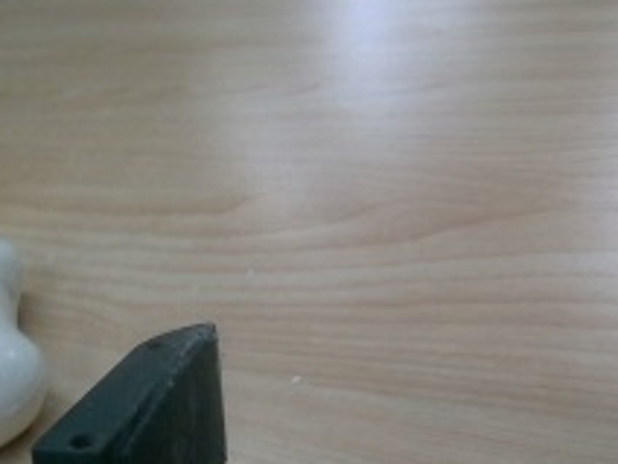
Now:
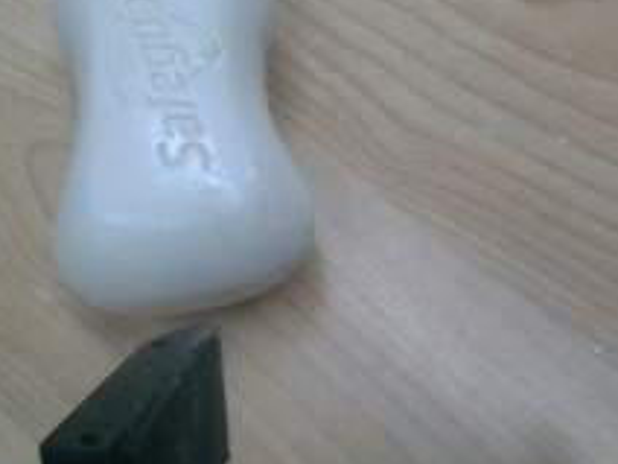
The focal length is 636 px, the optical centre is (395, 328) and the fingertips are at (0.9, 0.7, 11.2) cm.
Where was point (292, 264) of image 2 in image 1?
[25, 395]
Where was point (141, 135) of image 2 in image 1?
out of view
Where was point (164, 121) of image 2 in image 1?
out of view
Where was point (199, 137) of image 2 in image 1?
out of view
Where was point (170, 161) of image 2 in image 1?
out of view
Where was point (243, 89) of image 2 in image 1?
out of view
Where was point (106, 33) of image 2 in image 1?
out of view
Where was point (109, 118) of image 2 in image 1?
out of view
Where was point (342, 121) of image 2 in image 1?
[86, 321]
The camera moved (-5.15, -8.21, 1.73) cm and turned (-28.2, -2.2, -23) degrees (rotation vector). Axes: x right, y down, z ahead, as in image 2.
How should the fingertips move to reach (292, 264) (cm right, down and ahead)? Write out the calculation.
Same point in image 1: (25, 395)
Lens distortion: small
Corrected for the turn = (25, 395) rotated by (28.2, 2.2, 23) degrees = (81, -91)
Parallax in y = -91 − 264 = -355 px
Pixels from centre = -91 − 328 = -419 px
Depth = (focal length × move down − pixels from centre × move ahead) ÷ parallax = (636 × (-8.21) − (-419) × 1.73) ÷ (-355) = (-5221.56 − (-724.87)) ÷ (-355) = -4496.69 ÷ (-355) = 12.7 cm
Right of the camera = (x − centre x) × depth ÷ focal length = (292 − 395) × 12.7 ÷ 636 = -2.1 cm
Down from the camera = (y − centre y) × depth ÷ focal length = (264 − 328) × 12.7 ÷ 636 = -1.3 cm
Offset = (right, down, depth) − fingertips = (-2.1, -1.3, 12.7) − (0.9, 0.7, 11.2) = (-3.0, -2.0, 1.5) cm
Between the fingers? no
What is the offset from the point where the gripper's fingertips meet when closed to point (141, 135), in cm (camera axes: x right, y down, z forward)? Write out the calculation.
Same point in image 1: out of view, so can't triangulate
Depth ≈ 11.9 cm
Right of the camera = (x − centre x) × depth ÷ focal length = (141 − 395) × 11.9 ÷ 636 = -4.8 cm
Down from the camera = (y − centre y) × depth ÷ focal length = (135 − 328) × 11.9 ÷ 636 = -3.6 cm
Offset = (right, down, depth) − fingertips = (-4.8, -3.6, 11.9) − (0.9, 0.7, 11.2) = (-5.7, -4.3, 0.7) cm
Between the fingers? no
